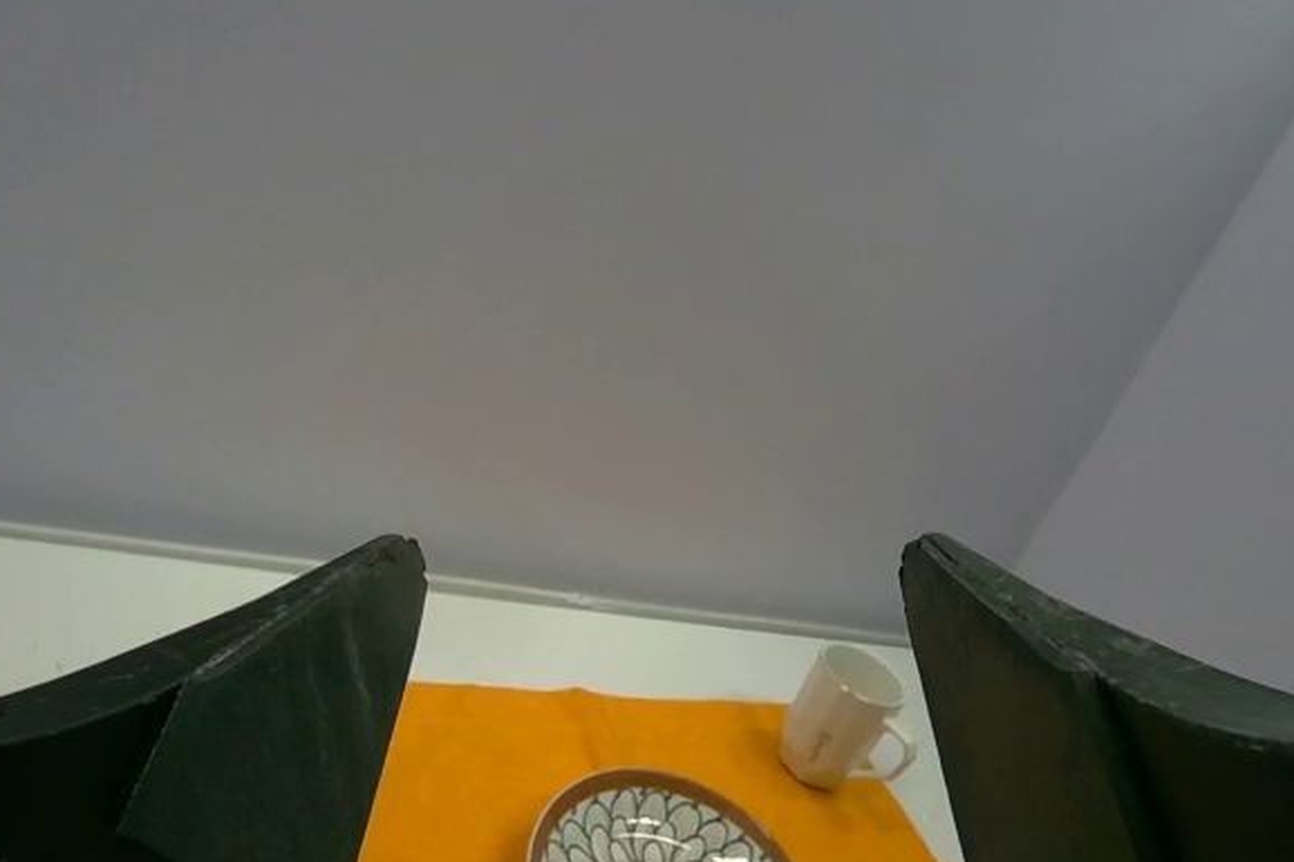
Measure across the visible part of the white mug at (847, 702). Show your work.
Real span ≈ 11.1 cm
Edges: (847, 645), (847, 775)
Span in pixels = 775 - 645 = 130 px
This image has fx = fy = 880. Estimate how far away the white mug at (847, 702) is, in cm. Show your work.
Depth = focal length * real span / span in pixels = 880 * 11.1 / 130 = 75.1 cm
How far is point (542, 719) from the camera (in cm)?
71.1
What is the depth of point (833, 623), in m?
1.06
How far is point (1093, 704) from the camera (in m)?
0.08
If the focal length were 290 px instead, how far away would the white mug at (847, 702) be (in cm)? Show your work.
Depth = focal length * real span / span in pixels = 290 * 11.1 / 130 = 24.8 cm
